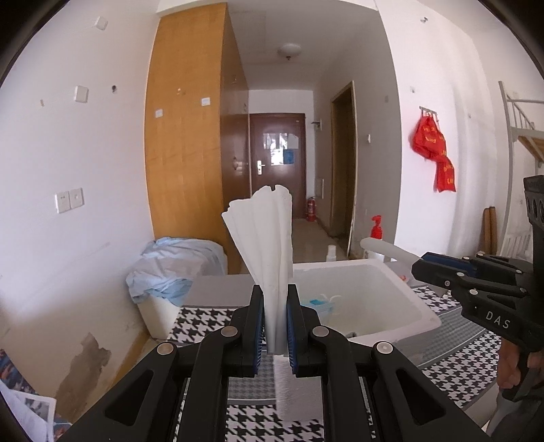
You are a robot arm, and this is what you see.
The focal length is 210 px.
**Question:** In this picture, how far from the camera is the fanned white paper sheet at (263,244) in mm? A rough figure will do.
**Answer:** 125

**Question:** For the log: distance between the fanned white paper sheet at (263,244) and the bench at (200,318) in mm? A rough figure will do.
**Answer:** 366

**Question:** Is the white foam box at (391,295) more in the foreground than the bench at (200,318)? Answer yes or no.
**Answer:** yes

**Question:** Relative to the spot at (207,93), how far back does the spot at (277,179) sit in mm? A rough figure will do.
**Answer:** 2650

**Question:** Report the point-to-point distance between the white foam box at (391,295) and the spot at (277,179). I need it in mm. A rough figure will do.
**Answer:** 3699

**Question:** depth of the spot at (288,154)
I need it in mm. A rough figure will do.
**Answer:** 3616

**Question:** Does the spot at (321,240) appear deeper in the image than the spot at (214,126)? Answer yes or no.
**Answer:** yes

